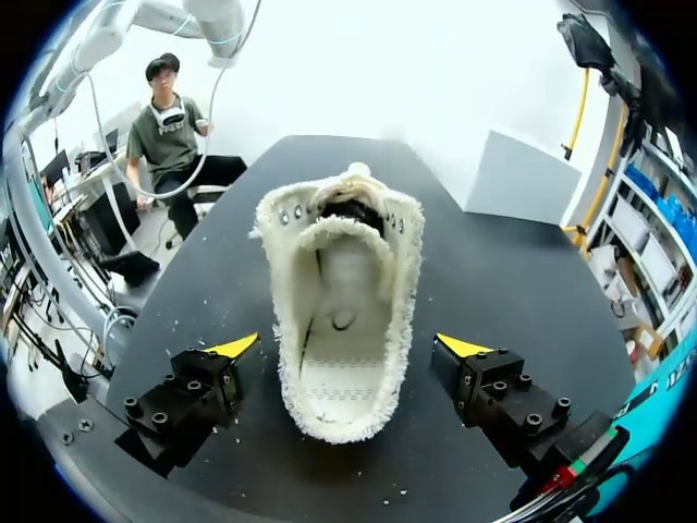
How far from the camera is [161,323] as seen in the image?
0.16m

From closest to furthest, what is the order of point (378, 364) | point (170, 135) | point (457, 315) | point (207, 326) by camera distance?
point (378, 364), point (207, 326), point (457, 315), point (170, 135)

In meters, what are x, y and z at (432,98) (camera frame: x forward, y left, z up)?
(1.172, -0.542, 1.053)

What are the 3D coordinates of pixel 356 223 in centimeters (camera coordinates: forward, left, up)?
(12.9, -0.4, 2.0)

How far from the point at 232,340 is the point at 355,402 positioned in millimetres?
108

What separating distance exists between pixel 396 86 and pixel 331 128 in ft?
1.71

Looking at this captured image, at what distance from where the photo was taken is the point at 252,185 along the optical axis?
0.35 meters

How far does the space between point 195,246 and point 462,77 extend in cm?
169.6

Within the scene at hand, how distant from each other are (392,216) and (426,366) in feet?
0.38

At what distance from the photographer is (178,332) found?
0.16 metres

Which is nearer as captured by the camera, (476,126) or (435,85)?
(476,126)

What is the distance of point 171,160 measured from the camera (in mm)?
878

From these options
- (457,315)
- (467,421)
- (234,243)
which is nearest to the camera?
(467,421)

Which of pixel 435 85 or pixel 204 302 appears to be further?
pixel 435 85

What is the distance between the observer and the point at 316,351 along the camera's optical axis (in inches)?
6.03

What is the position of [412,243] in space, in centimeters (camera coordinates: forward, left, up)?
(11.8, -3.3, 0.8)

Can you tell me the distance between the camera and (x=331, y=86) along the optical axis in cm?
115.8

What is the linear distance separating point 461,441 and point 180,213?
1.28 m

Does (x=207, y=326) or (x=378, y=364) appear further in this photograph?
(x=207, y=326)

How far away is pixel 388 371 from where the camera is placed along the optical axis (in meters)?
0.11

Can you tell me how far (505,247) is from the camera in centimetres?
27.4

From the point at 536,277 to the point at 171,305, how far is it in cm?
43.4

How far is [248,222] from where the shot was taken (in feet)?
0.91
